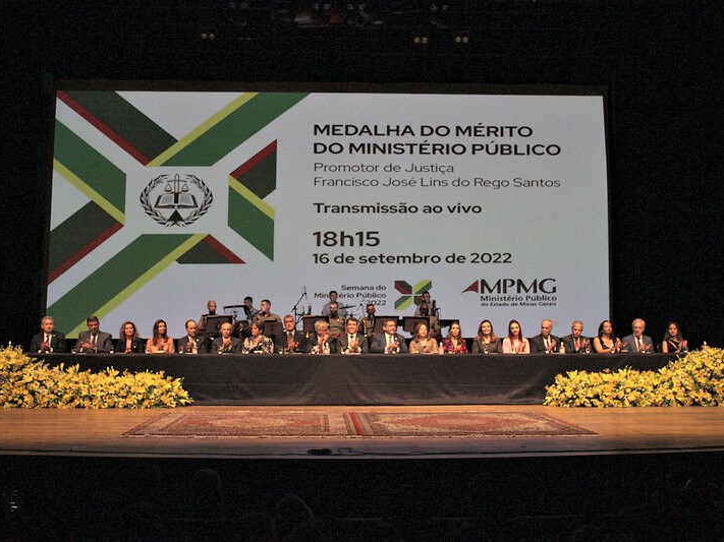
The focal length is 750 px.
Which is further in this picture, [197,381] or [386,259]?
[386,259]

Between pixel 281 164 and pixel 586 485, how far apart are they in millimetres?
6633

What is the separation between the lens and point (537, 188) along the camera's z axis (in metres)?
8.97

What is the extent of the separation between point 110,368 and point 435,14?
16.5ft

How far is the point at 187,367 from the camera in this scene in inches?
249

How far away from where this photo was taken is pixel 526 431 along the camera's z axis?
4.66m

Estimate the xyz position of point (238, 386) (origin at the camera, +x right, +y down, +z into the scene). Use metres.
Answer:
(-1.04, 0.98, 6.30)

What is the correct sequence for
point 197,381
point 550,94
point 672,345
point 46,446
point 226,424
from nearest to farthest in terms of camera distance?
point 46,446, point 226,424, point 197,381, point 672,345, point 550,94

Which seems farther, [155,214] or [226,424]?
[155,214]

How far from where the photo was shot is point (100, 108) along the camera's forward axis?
8.83 m

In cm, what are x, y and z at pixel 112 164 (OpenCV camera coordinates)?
(-294, -126, 880)

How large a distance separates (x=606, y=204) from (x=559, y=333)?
1.64m

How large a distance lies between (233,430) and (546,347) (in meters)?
3.81

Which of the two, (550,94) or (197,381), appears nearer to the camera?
(197,381)

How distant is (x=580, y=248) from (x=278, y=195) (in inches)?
143

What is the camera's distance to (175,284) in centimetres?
871

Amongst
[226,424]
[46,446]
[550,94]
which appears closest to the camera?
[46,446]

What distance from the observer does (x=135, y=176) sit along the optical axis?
28.9 feet

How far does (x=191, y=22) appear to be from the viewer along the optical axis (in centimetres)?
835

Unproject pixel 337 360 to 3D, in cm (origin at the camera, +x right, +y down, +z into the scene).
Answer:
(-21, 76, 634)

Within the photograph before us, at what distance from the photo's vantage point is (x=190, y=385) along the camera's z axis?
20.8 ft

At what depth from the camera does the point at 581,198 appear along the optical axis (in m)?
8.98

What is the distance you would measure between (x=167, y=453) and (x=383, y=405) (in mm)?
3300
